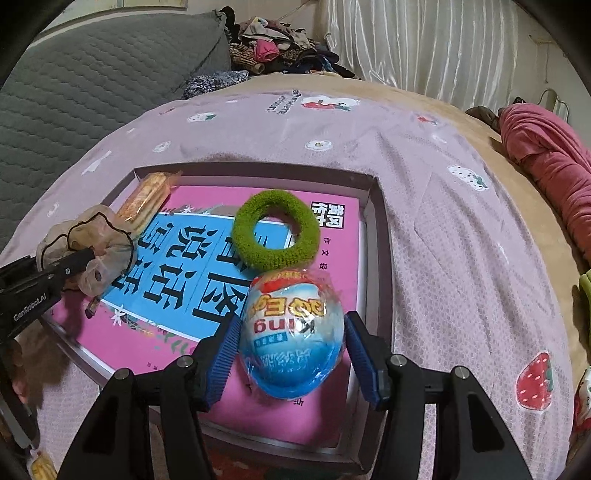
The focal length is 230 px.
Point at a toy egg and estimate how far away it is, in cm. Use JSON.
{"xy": [292, 332], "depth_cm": 9.0}
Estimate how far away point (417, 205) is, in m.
0.208
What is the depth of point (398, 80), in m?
1.463
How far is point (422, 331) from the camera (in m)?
0.131
